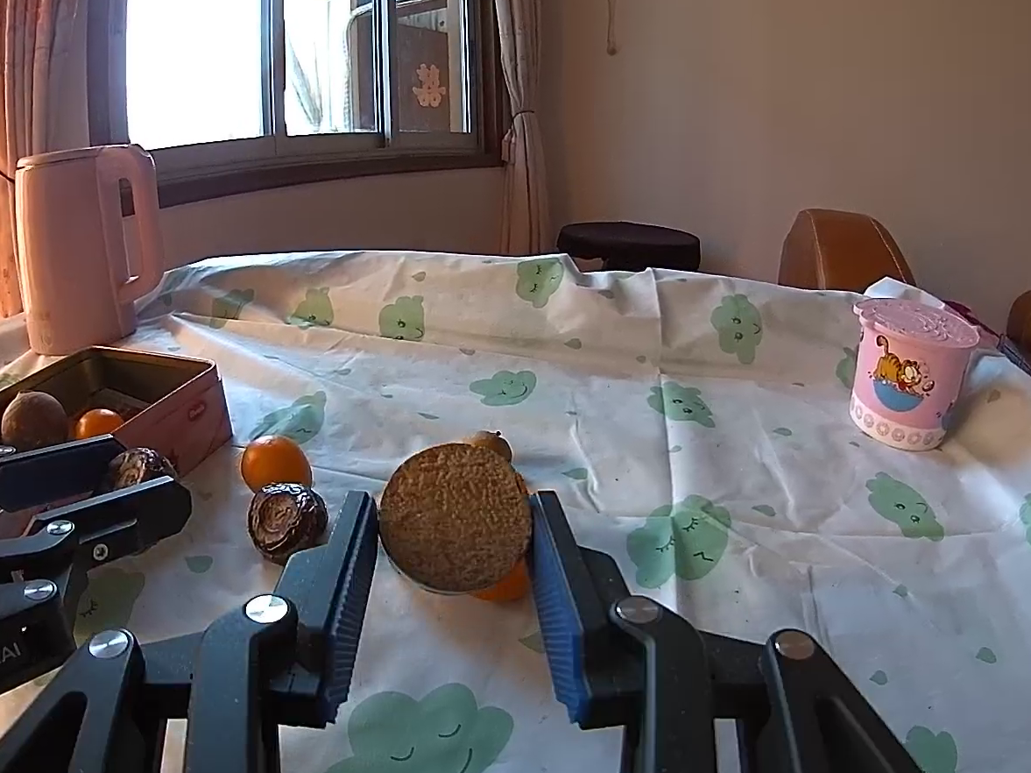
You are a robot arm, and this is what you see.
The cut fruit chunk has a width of 0.032 m.
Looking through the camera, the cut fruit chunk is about 0.107 m away.
